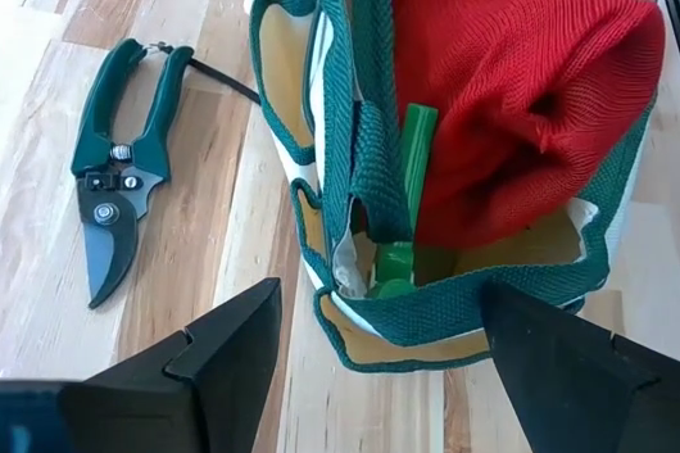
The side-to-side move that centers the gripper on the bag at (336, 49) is 1.2 centimetres left.
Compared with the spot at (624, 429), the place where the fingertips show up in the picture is higher.
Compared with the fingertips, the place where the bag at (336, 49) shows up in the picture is higher.
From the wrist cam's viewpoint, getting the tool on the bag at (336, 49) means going up.
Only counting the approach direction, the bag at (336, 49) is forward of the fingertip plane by 1.6 centimetres.
